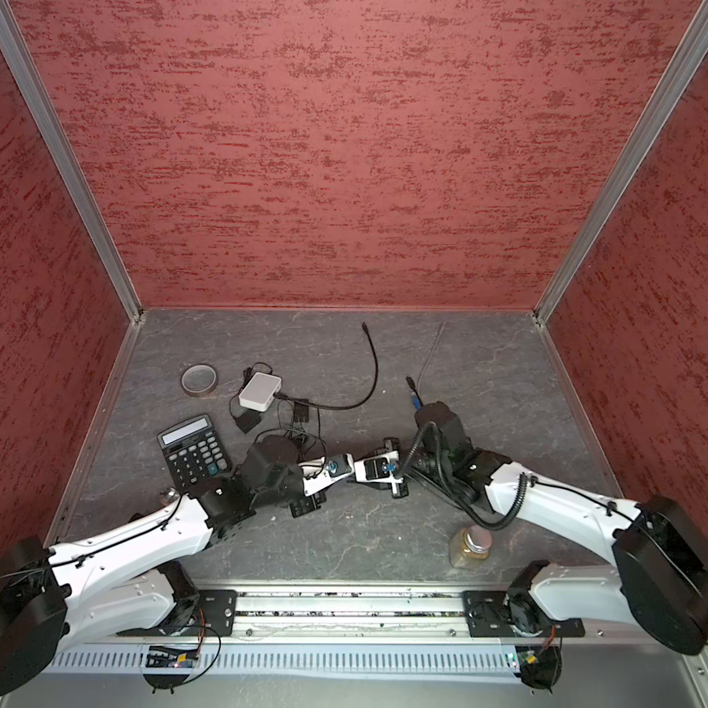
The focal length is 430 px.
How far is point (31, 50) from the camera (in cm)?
77.8
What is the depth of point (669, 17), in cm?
74.4
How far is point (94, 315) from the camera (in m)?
1.060
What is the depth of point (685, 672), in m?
0.714
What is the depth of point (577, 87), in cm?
82.3
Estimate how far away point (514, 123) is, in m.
0.869
